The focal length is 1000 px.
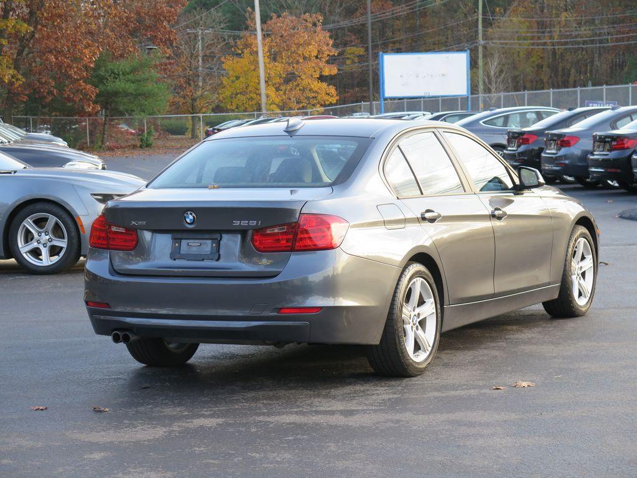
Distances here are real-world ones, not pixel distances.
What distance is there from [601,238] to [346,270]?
8550 millimetres

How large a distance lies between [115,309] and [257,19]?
4245 cm

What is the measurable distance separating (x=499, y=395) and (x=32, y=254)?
6765 millimetres

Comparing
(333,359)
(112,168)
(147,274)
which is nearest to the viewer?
(147,274)

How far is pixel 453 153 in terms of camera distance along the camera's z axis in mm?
6758

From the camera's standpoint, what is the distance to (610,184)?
801 inches

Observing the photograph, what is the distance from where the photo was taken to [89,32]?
1746 inches

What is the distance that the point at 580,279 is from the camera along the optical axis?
791cm

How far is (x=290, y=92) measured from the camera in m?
68.1

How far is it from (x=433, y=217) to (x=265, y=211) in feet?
4.04

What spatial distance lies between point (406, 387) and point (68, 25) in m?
36.9

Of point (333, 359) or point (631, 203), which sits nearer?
point (333, 359)

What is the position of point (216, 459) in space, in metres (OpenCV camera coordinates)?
(-0.45, 0.98, 4.46)

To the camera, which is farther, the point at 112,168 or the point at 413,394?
the point at 112,168

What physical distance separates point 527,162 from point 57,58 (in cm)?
2543

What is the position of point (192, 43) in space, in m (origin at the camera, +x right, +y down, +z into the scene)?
(-8.62, -13.34, 68.69)

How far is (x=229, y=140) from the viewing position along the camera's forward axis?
255 inches

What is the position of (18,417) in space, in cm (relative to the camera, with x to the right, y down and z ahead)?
(-157, 94, 526)

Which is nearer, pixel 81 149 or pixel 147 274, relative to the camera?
pixel 147 274

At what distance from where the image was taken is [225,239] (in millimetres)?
5398

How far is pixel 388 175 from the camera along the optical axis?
236 inches

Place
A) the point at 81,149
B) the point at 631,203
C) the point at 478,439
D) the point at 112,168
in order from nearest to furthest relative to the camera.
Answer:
the point at 478,439
the point at 631,203
the point at 112,168
the point at 81,149

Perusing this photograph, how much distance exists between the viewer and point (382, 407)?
17.4 feet
